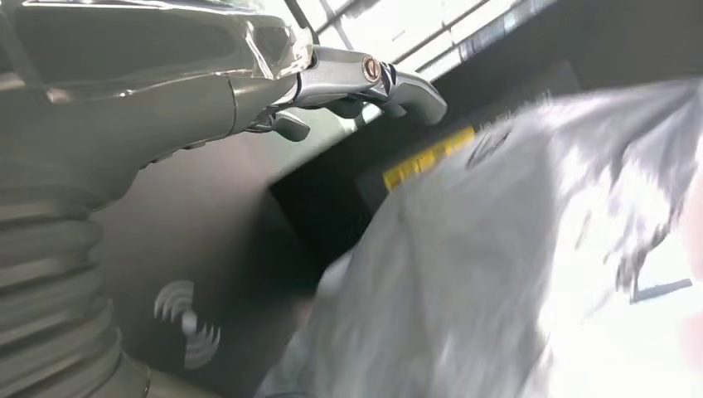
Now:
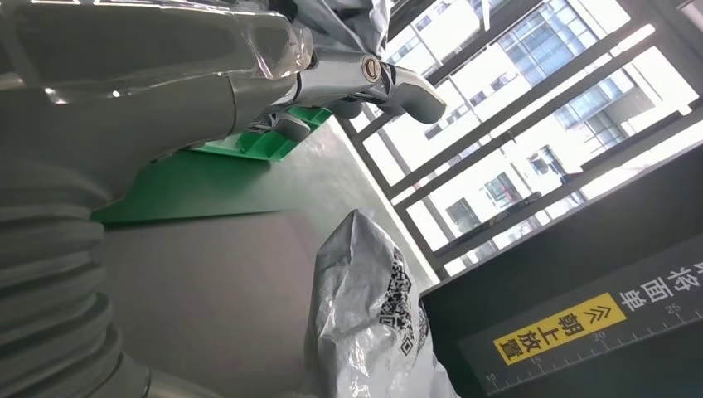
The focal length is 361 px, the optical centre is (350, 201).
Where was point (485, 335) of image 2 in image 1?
[379, 171]
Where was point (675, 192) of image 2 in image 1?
[541, 37]
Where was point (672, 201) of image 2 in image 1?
[538, 45]
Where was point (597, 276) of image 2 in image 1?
[471, 115]
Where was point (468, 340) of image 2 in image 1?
[366, 177]
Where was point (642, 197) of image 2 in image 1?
[515, 42]
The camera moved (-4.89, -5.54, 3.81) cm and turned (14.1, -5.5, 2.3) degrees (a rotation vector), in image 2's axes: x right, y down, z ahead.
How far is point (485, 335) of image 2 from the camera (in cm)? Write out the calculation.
Match in image 1: (379, 171)
Lens distortion: small
Corrected for the turn = (379, 171) rotated by (-14.1, 5.5, -2.3) degrees = (415, 259)
Parallax in y = 259 - 335 = -76 px
Pixels from centre = 259 - 201 = 58 px
Depth = (focal length * move down - pixels from centre * move ahead) / parallax = (361 * (-5.54) - 58 * 3.81) / (-76) = (-1999.94 - 220.98) / (-76) = -2220.92 / (-76) = 29.2 cm
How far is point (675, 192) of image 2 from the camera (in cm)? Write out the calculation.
Match in image 1: (541, 37)
Lens distortion: small
Corrected for the turn = (541, 37) rotated by (-14.1, 5.5, -2.3) degrees = (565, 122)
Parallax in x = 565 - 675 = -110 px
Pixels from centre = 565 - 350 = 215 px
Depth = (focal length * move right - pixels from centre * move ahead) / parallax = (361 * (-4.89) - 215 * 3.81) / (-110) = (-1765.29 - 819.15) / (-110) = -2584.44 / (-110) = 23.5 cm
